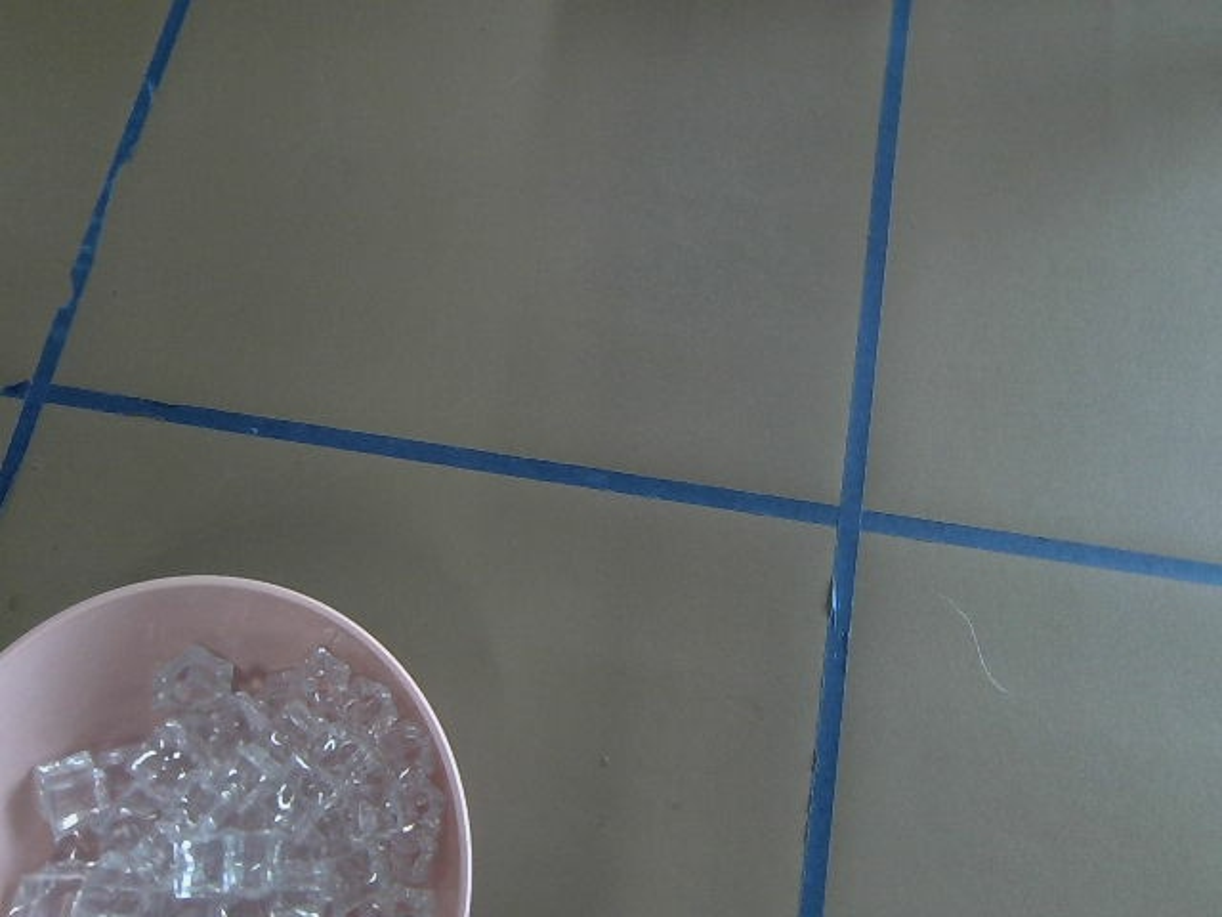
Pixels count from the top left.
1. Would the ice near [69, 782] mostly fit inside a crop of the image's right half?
no
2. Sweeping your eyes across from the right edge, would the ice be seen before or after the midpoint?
after
